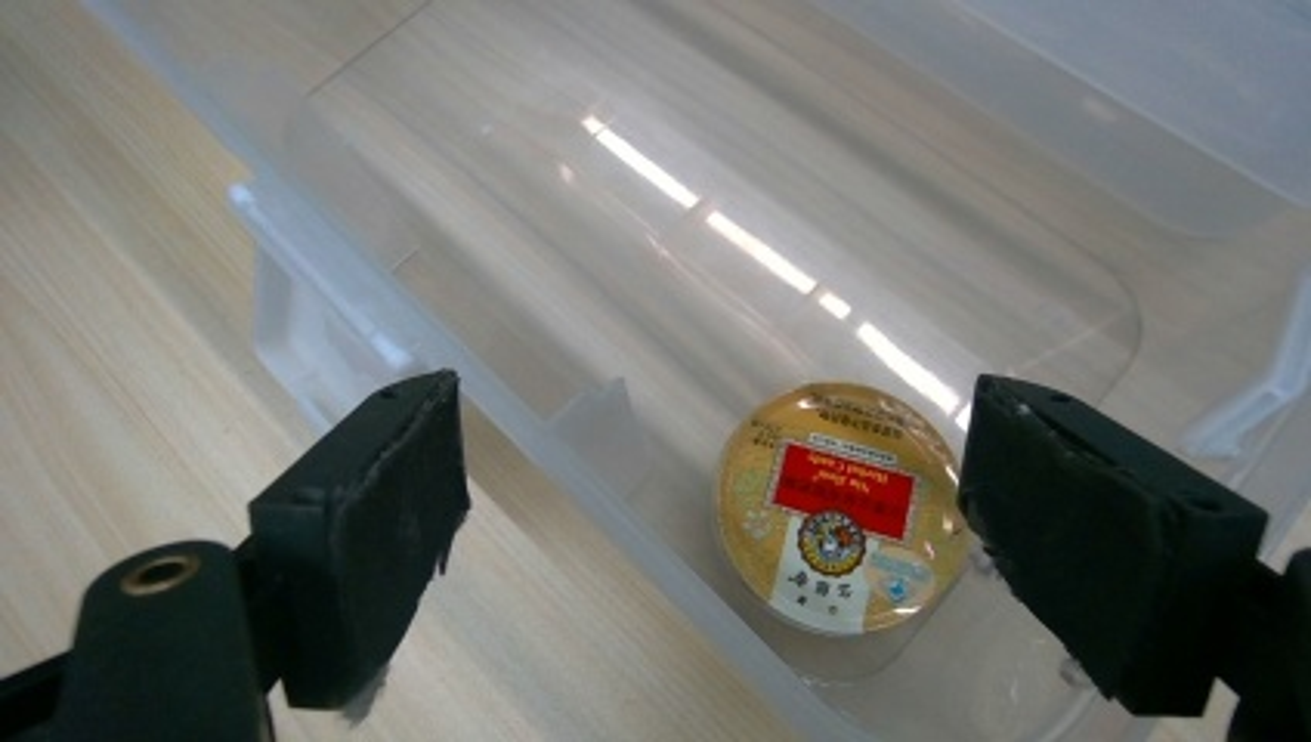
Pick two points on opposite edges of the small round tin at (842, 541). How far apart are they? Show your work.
Real size ≈ 6.8 cm
Endpoints: (842, 384), (842, 635)
Size in pixels = 635 − 384 = 251 px
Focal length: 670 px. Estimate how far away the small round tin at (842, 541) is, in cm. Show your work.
Distance from the camera = focal length × real size / size in pixels = 670 × 6.8 / 251 = 18.2 cm
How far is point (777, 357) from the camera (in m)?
0.229
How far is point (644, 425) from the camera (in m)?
0.223
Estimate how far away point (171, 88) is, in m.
0.284
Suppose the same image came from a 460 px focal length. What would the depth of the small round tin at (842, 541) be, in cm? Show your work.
Distance from the camera = focal length × real size / size in pixels = 460 × 6.8 / 251 = 12.5 cm
